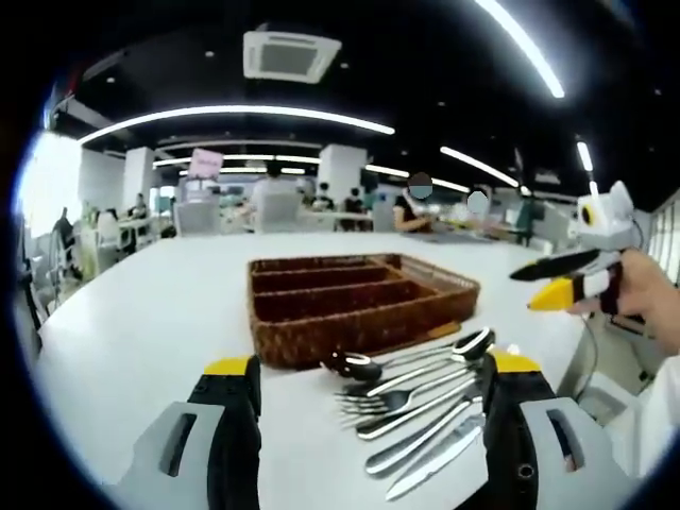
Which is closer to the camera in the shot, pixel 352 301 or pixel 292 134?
pixel 352 301

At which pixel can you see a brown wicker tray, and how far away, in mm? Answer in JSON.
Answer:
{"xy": [356, 303], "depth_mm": 330}

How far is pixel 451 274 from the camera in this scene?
0.405 metres

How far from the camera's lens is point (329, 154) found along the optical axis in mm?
3808

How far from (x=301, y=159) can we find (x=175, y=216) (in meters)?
3.426

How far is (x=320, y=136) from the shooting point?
3.809 meters

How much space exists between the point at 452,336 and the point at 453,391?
0.364ft

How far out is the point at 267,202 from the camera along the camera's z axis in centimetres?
177.4

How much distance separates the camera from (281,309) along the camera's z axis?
0.909 ft

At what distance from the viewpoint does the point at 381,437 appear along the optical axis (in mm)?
133

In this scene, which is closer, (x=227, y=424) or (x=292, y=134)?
(x=227, y=424)

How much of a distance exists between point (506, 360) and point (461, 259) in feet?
2.446

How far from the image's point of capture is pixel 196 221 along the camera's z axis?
158.0 centimetres

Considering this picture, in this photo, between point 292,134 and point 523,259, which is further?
point 292,134

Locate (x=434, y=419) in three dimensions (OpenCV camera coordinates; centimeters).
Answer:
(6.1, 13.3, 14.9)

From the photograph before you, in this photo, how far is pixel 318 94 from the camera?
2451 mm

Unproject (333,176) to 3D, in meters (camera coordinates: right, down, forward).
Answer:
(-0.535, -1.548, 3.925)

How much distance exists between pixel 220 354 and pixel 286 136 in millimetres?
4500
